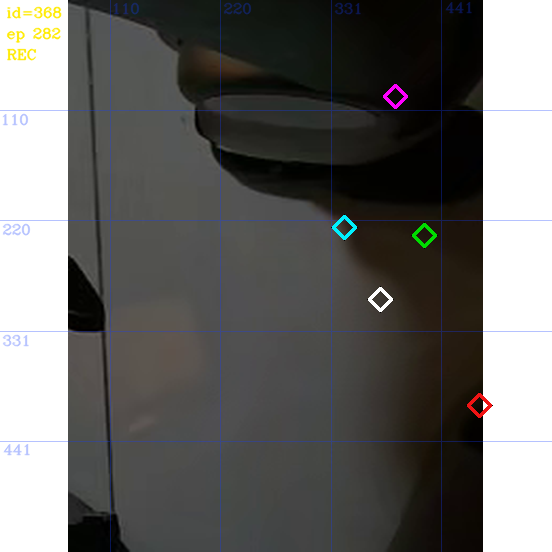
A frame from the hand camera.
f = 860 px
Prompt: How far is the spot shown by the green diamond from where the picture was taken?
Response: 59.3 cm or so.

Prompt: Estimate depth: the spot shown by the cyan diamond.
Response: Around 61.1 cm.

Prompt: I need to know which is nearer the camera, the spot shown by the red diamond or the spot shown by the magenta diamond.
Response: That's the spot shown by the magenta diamond.

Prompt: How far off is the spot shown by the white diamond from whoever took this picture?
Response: The spot shown by the white diamond sits about 60.4 cm away.

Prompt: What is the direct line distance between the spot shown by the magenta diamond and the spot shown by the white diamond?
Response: Roughly 36.4 cm.

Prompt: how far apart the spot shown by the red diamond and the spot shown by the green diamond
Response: Looks like 11.9 cm.

